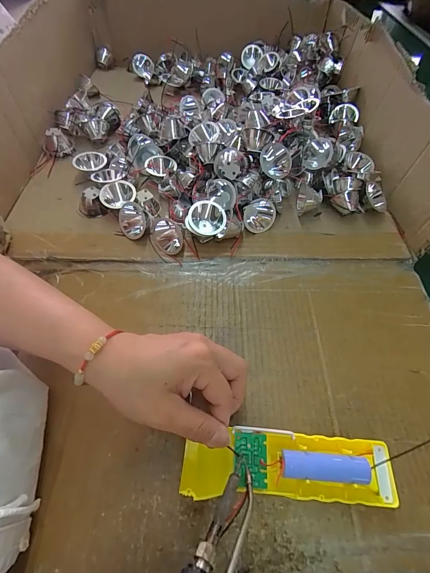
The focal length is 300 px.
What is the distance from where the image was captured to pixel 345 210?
36.5cm

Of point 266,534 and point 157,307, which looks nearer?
point 266,534

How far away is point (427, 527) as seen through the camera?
0.231 metres

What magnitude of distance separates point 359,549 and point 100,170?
0.453 meters

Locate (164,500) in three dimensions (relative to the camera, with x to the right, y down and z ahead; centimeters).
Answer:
(-3.8, 16.3, 24.9)

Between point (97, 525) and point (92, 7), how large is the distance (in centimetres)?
72.9

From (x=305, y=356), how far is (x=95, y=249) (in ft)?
0.859

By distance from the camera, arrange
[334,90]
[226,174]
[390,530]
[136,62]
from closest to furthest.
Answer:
[390,530]
[226,174]
[334,90]
[136,62]

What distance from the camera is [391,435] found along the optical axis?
0.263 m

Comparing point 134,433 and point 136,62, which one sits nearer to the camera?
point 134,433

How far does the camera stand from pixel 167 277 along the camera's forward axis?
350mm

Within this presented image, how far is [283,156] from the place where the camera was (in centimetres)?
35.2

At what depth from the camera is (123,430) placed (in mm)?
275

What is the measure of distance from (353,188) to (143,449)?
0.356 m

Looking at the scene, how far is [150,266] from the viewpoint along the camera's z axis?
355 mm

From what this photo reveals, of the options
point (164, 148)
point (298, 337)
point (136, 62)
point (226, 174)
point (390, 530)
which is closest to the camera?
point (390, 530)

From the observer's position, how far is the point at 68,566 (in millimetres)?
231

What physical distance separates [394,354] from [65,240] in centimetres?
37.7

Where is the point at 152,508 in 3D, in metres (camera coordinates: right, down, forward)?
(-0.047, 0.167, 0.246)

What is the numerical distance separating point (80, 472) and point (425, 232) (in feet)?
1.336

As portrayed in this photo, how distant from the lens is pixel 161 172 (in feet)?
1.320

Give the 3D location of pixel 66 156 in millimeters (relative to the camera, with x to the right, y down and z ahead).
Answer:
(-216, -191, 426)
